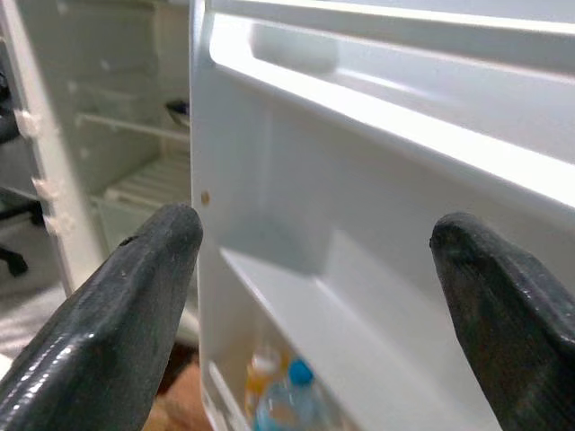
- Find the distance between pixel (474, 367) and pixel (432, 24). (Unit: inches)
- 5.5 in.
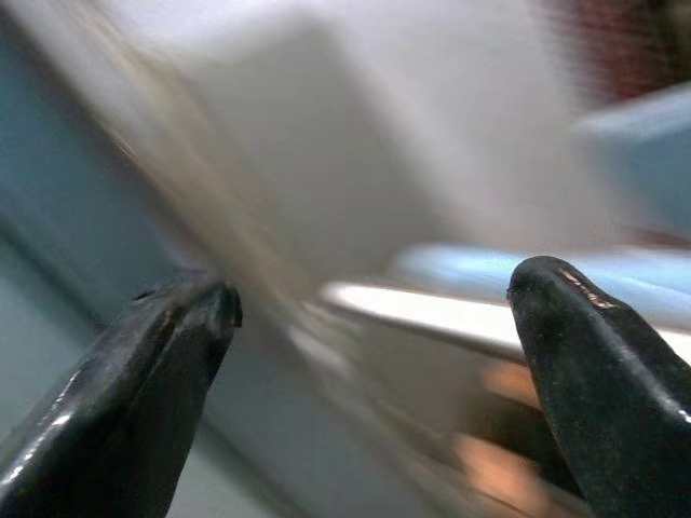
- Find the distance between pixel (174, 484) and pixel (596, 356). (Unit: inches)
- 2.9 in.
